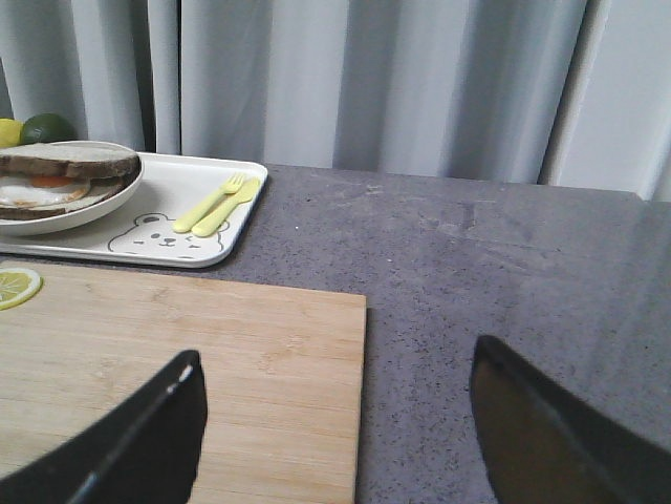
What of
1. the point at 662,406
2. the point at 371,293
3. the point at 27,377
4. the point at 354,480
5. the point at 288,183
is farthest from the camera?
the point at 288,183

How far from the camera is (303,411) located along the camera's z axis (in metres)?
0.333

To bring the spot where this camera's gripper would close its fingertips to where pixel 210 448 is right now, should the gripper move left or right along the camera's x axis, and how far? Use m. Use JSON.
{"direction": "left", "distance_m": 0.075}

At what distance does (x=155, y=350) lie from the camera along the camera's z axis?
0.375 m

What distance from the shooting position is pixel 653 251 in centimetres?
58.8

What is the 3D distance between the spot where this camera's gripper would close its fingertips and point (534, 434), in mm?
44

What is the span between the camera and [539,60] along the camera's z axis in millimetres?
680

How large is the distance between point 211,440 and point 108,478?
0.259 m

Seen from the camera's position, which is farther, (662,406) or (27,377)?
(662,406)

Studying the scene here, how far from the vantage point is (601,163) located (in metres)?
0.717

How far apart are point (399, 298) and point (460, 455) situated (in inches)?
6.67

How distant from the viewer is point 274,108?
0.777 m

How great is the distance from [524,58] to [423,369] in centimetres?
48.4

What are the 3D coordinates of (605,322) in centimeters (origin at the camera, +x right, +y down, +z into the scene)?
(24.3, 7.4, 46.3)

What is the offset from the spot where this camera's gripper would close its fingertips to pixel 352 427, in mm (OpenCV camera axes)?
(10, 85, 207)

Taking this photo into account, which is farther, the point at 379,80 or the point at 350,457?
the point at 379,80

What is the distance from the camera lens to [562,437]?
0.074m

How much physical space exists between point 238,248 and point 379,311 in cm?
17.0

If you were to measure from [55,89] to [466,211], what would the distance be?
621 mm

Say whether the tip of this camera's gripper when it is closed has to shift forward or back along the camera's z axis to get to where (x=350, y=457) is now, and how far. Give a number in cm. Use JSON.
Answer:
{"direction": "forward", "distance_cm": 18.9}

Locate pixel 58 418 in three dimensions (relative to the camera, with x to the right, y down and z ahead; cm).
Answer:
(-16.7, 10.9, 31.8)

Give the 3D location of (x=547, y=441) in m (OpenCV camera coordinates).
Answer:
(0.032, 0.030, 0.078)

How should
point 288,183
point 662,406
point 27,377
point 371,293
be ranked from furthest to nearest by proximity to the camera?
point 288,183 → point 371,293 → point 662,406 → point 27,377

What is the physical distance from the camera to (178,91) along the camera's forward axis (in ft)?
2.412

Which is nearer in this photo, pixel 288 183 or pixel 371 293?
pixel 371 293

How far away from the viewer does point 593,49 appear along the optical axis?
0.649 m

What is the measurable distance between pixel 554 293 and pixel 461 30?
361mm
